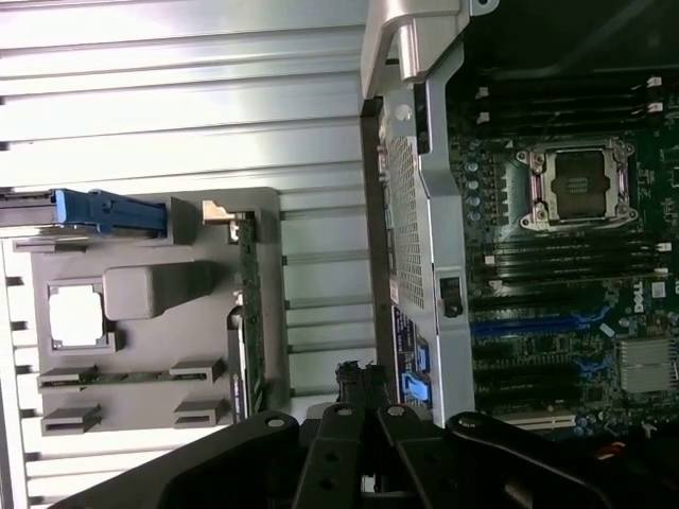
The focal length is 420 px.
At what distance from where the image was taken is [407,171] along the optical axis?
0.801 ft

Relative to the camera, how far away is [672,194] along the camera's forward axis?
0.353 metres

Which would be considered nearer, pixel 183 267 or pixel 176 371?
pixel 183 267

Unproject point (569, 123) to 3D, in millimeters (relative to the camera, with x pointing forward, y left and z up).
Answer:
(348, -194, 115)

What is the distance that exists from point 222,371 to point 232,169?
0.584 feet

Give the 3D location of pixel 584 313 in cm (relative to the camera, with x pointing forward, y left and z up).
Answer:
(35.4, -21.0, -4.6)

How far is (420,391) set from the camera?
0.236 meters

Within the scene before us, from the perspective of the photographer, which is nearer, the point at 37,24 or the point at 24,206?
the point at 24,206

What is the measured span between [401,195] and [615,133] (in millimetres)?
219

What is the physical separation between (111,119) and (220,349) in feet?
0.737

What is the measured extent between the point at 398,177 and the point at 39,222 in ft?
0.683

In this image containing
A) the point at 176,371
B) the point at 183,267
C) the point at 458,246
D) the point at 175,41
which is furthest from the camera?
the point at 175,41

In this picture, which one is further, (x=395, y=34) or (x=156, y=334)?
(x=156, y=334)

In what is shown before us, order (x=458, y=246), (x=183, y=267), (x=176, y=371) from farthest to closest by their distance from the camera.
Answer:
(x=176, y=371), (x=183, y=267), (x=458, y=246)

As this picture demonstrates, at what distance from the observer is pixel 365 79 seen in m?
0.291

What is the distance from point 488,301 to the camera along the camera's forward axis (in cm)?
35.2

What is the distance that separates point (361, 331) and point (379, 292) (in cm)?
4.1

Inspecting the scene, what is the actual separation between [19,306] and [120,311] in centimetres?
22.3

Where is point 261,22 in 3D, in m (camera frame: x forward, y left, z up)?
(0.360, 0.067, 0.206)

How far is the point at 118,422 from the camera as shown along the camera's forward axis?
1.200 ft

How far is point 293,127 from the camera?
0.364 metres

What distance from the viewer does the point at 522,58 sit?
0.315m

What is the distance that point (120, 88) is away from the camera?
36.4cm
